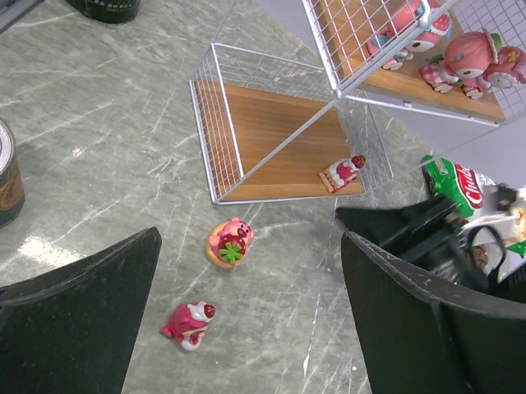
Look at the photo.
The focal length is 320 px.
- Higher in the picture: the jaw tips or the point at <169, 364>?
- the jaw tips
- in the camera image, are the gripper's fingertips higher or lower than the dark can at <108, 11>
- lower
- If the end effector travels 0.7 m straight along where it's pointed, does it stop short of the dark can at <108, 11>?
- no
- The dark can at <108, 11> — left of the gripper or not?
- yes
